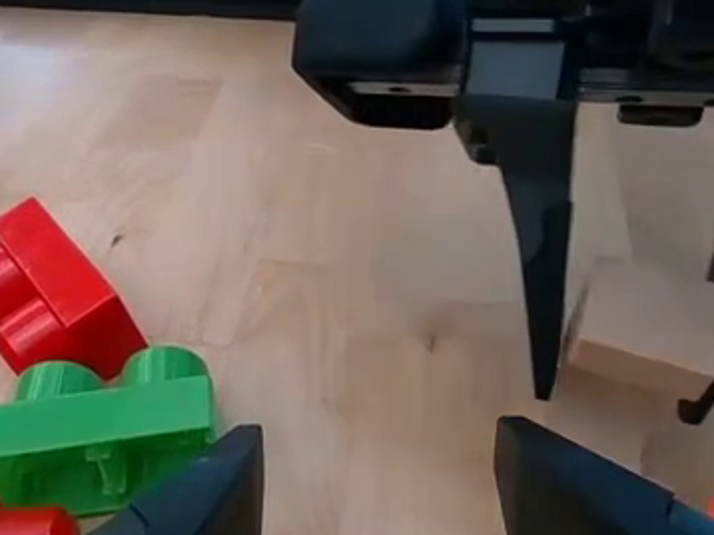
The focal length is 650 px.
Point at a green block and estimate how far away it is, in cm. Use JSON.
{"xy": [72, 446], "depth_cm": 16.5}
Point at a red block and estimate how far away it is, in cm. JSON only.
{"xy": [36, 290], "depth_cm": 20.4}
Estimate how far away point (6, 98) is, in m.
0.33
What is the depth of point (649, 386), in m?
0.15
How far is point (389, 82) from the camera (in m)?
0.16
